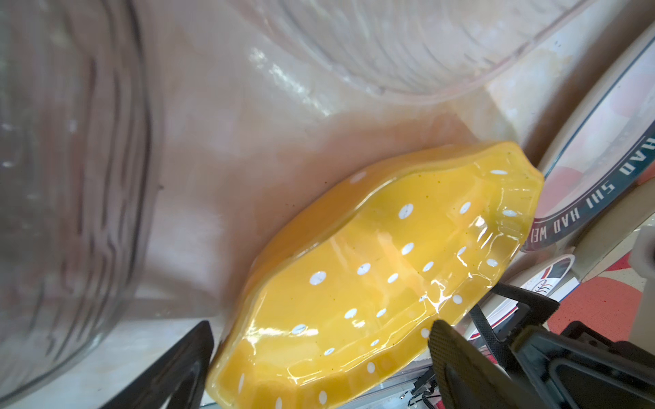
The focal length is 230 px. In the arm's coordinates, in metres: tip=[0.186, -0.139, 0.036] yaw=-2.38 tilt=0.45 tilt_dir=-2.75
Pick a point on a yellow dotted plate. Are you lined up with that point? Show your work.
Yellow dotted plate: at (387, 259)
Spot straight below the gripper: (304, 295)
Gap right in the image: about 0.046 m
Gap up in the image: about 0.003 m
Image right, in the arm's axes = (cos(yaw), sin(yaw)) = (cos(-2.38), sin(-2.38)) = (-0.724, -0.690)
Image up, in the arm's axes = (-sin(yaw), cos(yaw)) = (0.690, -0.724)
Move = gap right * image right + gap up * image up = 0.046 * (-0.724, -0.690) + 0.003 * (0.690, -0.724) = (-0.031, -0.034) m
New position = tip + move = (0.186, -0.139) + (-0.031, -0.034) = (0.155, -0.173) m
Distance to move = sqrt((-0.031)^2 + (-0.034)^2) = 0.046 m
Lined up (within 0.02 m)? 0.046 >= 0.02, so no
